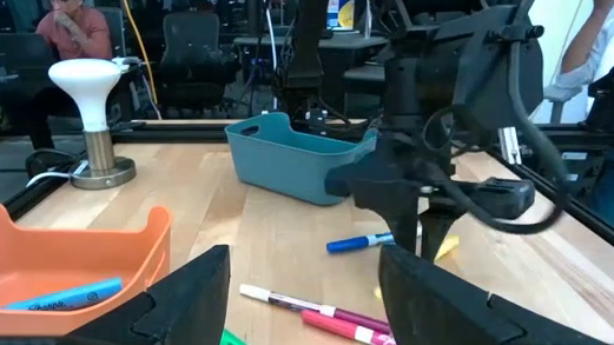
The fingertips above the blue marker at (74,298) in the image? Yes.
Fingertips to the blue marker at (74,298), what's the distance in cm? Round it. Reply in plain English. From the end effector fingertips to the blue marker at (74,298) it is 29 centimetres.
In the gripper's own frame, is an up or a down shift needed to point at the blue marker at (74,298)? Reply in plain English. To aim directly at the blue marker at (74,298), the end effector must shift, in its own frame, down.
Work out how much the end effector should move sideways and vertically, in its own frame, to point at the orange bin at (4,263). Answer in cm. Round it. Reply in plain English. Aligning the claw with the orange bin at (4,263) in the end effector's frame takes 28 centimetres to the left and 13 centimetres down.
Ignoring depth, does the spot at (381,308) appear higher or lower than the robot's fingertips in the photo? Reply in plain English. The spot at (381,308) is lower in the photo.
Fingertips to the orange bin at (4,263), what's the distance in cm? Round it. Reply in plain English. From the end effector fingertips to the orange bin at (4,263) it is 38 centimetres.
